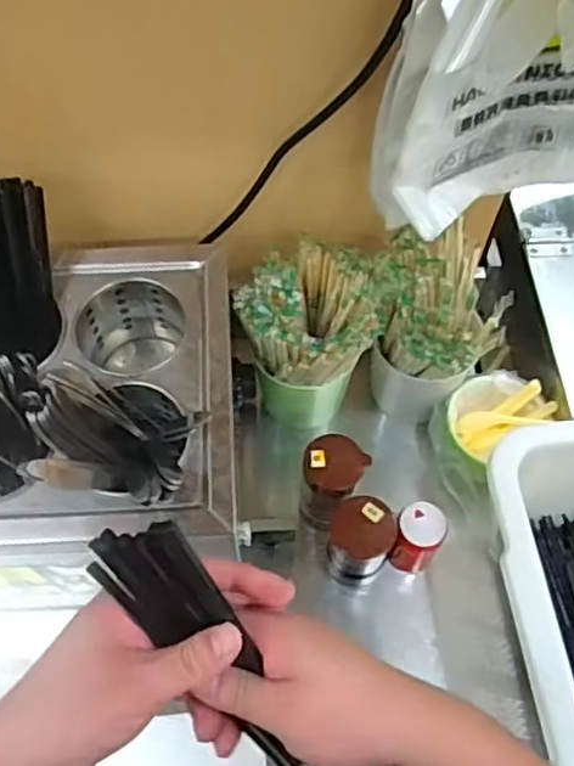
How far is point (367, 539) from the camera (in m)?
0.70
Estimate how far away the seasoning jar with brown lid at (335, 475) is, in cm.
74.7
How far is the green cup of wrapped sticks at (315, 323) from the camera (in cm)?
77.1
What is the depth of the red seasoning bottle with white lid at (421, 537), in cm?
73.5
